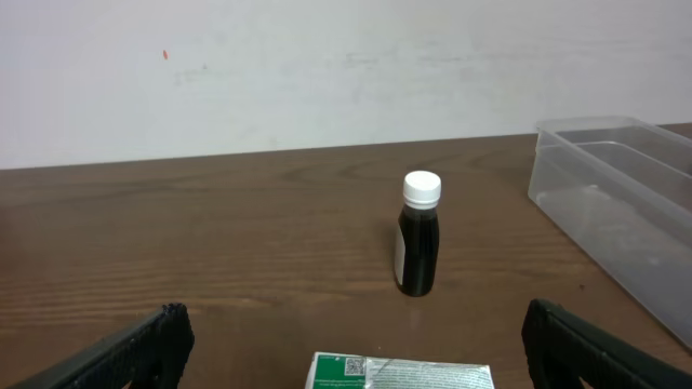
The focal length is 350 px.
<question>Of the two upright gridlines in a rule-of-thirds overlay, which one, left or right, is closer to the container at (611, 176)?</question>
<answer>Right</answer>
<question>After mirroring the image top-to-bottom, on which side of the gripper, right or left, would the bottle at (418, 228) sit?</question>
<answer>Right</answer>
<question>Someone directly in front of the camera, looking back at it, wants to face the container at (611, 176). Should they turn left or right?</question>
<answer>Left</answer>
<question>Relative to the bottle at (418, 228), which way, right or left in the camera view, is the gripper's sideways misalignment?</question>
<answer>Left</answer>
